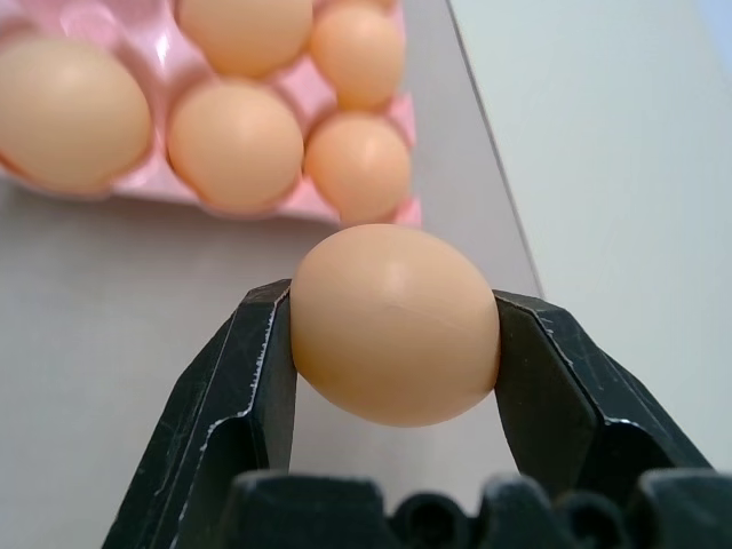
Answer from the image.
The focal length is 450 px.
<question>Does a 2 centimetres opening suffice to grasp the held egg across its width?</question>
<answer>no</answer>
